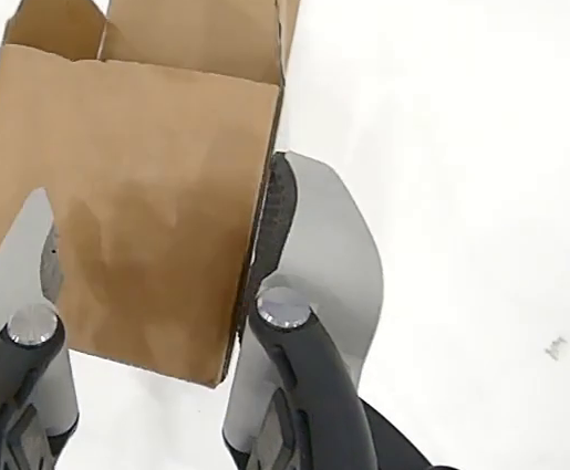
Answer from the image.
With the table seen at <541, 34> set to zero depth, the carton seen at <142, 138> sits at -11.0 cm.
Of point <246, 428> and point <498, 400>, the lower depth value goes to point <246, 428>.
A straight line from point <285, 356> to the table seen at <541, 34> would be 21.3 cm long.
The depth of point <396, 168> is 23.2 cm.
